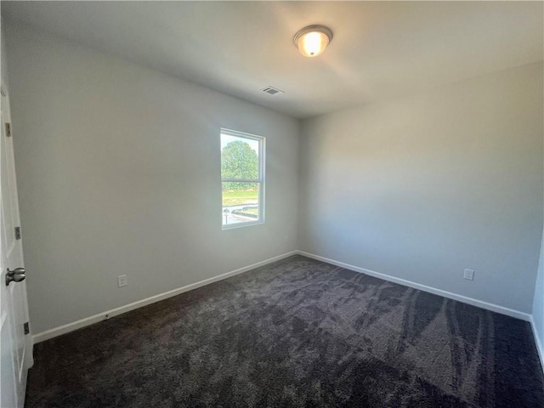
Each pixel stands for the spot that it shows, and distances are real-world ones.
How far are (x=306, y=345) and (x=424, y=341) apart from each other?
109cm

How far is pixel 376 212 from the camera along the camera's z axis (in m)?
3.53

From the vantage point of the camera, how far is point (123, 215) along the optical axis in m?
2.43

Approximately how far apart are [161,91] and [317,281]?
3.14 m

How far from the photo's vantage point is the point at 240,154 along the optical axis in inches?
142

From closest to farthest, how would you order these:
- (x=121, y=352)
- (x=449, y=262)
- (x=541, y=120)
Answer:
(x=121, y=352), (x=541, y=120), (x=449, y=262)

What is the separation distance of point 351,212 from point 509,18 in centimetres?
261

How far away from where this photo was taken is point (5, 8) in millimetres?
1674

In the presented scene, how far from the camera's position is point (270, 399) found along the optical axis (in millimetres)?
1530

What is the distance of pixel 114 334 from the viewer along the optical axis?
2150 millimetres

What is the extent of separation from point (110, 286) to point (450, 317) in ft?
11.8

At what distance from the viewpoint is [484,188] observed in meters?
2.65

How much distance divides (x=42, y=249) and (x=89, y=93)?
146 cm

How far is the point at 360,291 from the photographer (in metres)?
3.06

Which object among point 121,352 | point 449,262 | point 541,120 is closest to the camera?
point 121,352

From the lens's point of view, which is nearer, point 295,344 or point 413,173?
point 295,344

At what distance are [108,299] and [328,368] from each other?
2210 mm

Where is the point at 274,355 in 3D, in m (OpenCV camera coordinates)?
(0.02, 1.25, 1.92)

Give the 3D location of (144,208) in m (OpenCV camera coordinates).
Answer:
(-1.40, 0.05, 2.57)

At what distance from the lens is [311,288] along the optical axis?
314 centimetres

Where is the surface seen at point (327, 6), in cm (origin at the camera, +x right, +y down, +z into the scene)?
(39, -138, 163)

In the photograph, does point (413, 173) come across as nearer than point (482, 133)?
No

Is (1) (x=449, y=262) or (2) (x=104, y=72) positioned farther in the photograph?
(1) (x=449, y=262)
